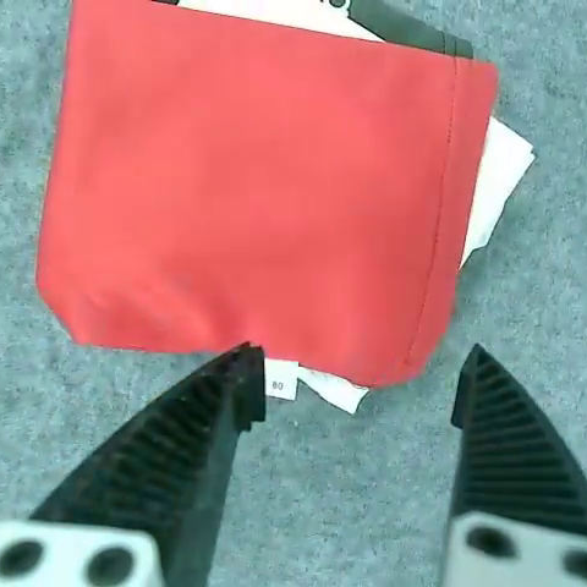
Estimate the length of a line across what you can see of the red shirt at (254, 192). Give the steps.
Real span ≈ 16.5 cm
Endpoints: (53, 162), (468, 224)
Span in the image = √((468 - 53)² + (224 - 162)²) = 420 px
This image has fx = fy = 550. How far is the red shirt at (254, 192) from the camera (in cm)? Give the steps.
Distance from the camera = focal length · real span / span in the image = 550 · 16.5 / 420 = 21.6 cm
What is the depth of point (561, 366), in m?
0.33
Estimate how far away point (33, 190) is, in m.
0.26
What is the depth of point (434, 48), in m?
0.28
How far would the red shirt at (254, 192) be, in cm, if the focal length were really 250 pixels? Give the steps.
Distance from the camera = focal length · real span / span in the image = 250 · 16.5 / 420 = 9.8 cm
